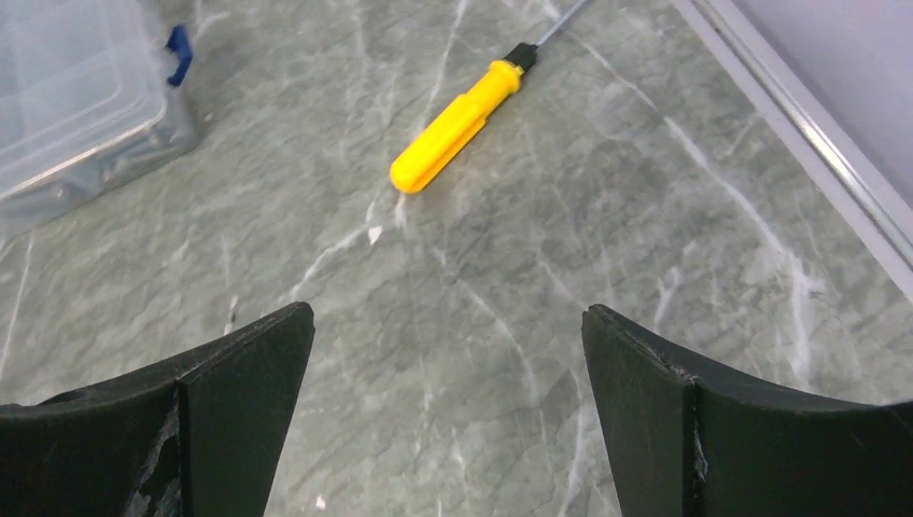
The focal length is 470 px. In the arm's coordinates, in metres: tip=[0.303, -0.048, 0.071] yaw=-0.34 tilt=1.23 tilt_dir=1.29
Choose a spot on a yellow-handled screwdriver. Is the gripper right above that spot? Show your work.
Yellow-handled screwdriver: pixel (457, 123)
Going straight down, the gripper lands at: (477, 347)
Offset right in the image ≈ -0.007 m
Offset up in the image ≈ 0.107 m
Image right, in the arm's axes = (cos(yaw), sin(yaw)) = (cos(-0.34), sin(-0.34)) = (0.943, -0.333)
Image up, in the arm's axes = (-sin(yaw), cos(yaw)) = (0.333, 0.943)
Move = offset right × image right + offset up × image up = -0.007 × (0.943, -0.333) + 0.107 × (0.333, 0.943) = (0.029, 0.103) m
Target = tip + move = (0.303, -0.048) + (0.029, 0.103) = (0.332, 0.055) m
Distance to move = √(0.029² + 0.103²) = 0.107 m
Lined up (within 0.02 m)? 0.107 ≥ 0.02, so no
